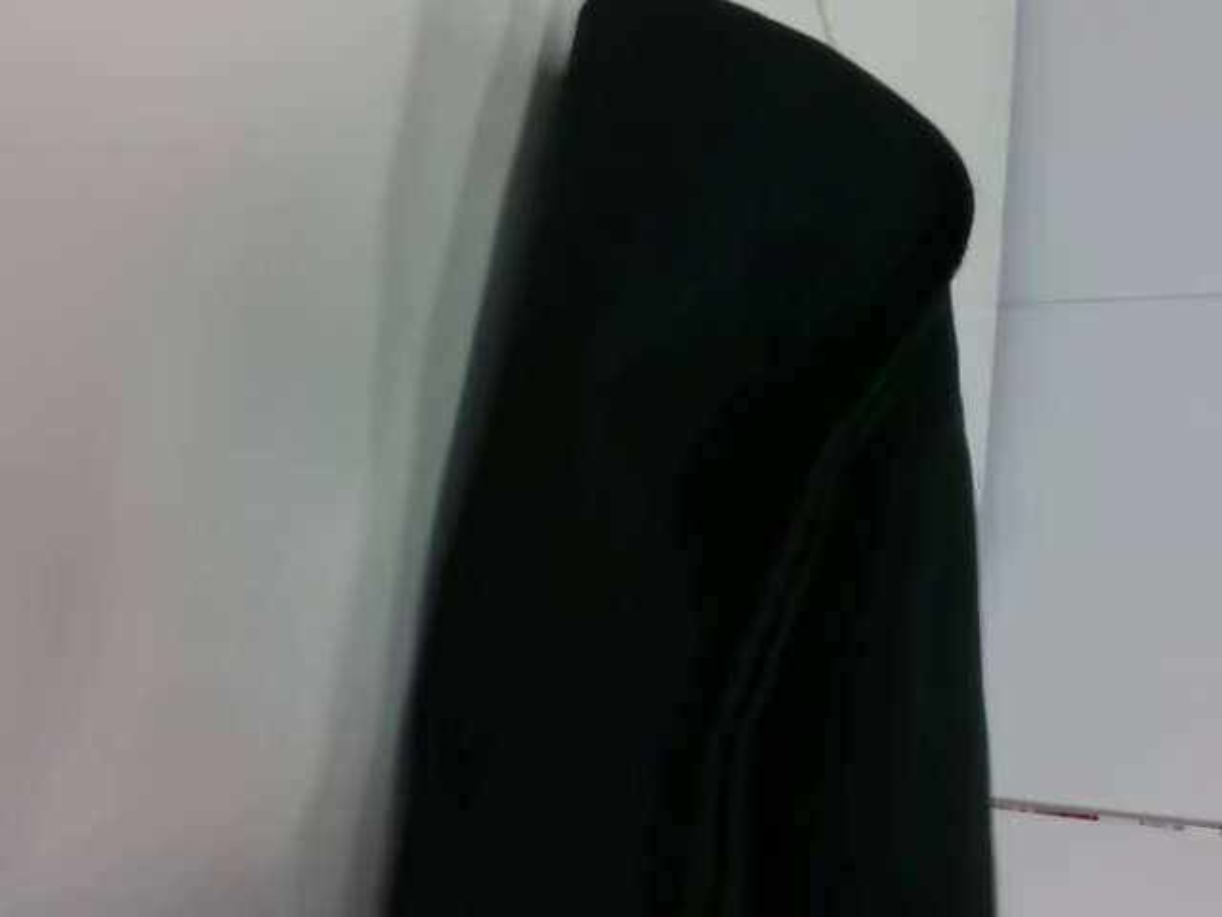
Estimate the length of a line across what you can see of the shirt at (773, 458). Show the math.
Physical span ≈ 9.5 cm
Opposite edges: (466, 458), (967, 458)
Span in the image = 967 - 466 = 501 px
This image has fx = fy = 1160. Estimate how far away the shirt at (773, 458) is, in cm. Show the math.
Distance from the camera = focal length * physical span / span in the image = 1160 * 9.5 / 501 = 22.0 cm
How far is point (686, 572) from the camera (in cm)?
19.3
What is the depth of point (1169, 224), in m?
0.846
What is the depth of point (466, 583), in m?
0.187
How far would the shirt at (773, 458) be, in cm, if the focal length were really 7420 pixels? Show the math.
Distance from the camera = focal length * physical span / span in the image = 7420 * 9.5 / 501 = 140.7 cm
